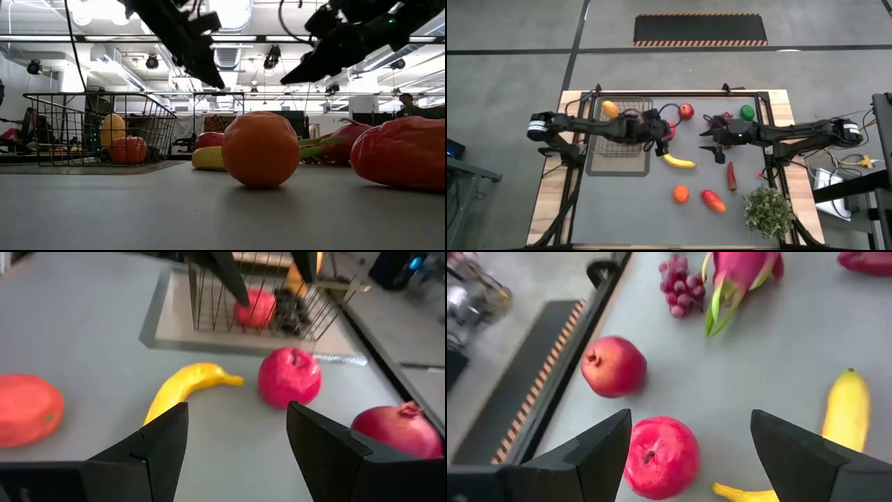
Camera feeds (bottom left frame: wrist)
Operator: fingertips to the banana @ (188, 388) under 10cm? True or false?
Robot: false
